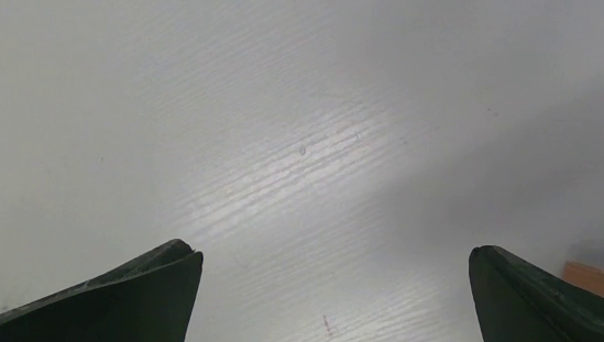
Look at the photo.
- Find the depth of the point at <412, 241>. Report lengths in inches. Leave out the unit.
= 11.3
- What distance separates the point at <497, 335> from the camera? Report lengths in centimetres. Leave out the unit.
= 11.7
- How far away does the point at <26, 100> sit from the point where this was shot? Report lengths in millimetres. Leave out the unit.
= 356
